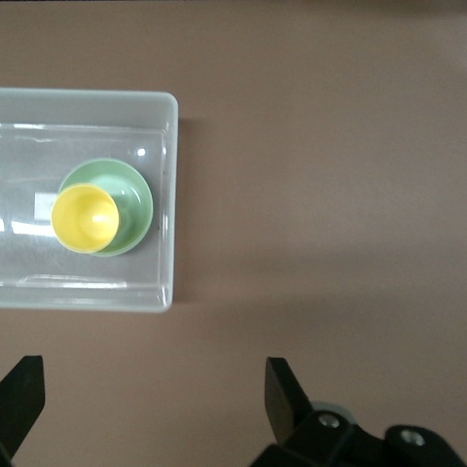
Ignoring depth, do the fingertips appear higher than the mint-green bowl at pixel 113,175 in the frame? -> No.
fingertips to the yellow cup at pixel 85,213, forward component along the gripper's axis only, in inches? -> Approximately 11 inches.
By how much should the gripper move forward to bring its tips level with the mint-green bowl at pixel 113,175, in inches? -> Around 14 inches to go.
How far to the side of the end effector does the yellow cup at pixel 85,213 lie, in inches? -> Should be 4 inches to the left.
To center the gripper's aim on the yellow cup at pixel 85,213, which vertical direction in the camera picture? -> Up.
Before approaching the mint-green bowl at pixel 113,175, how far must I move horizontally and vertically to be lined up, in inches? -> Approximately 3 inches to the left and 5 inches up.
